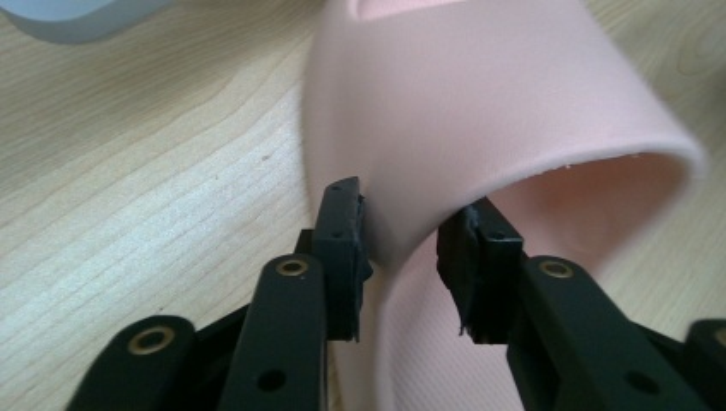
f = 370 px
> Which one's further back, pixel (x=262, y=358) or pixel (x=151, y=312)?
pixel (x=151, y=312)
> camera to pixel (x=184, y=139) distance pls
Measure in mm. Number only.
139
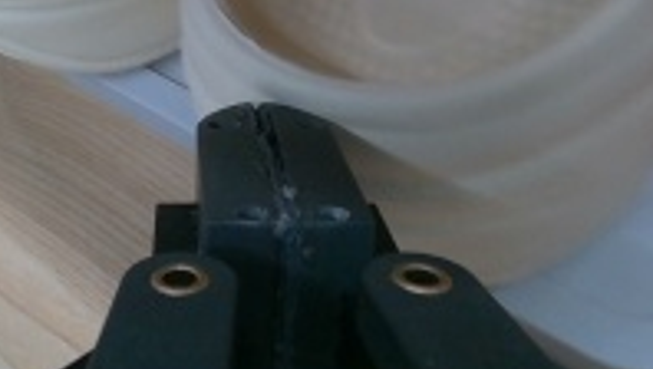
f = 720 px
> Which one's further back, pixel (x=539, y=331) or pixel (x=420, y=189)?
pixel (x=539, y=331)
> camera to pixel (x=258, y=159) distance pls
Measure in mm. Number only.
87
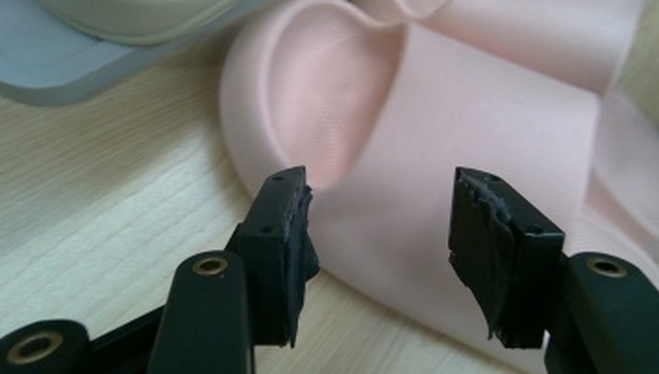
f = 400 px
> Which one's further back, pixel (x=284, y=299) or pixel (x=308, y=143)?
pixel (x=308, y=143)
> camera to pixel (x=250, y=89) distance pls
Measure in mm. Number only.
146
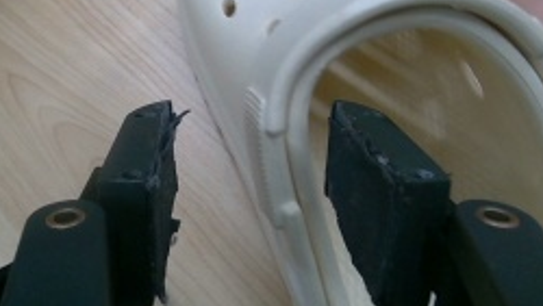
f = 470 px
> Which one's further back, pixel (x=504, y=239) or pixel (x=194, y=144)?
pixel (x=194, y=144)
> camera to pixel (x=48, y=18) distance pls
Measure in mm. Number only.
251
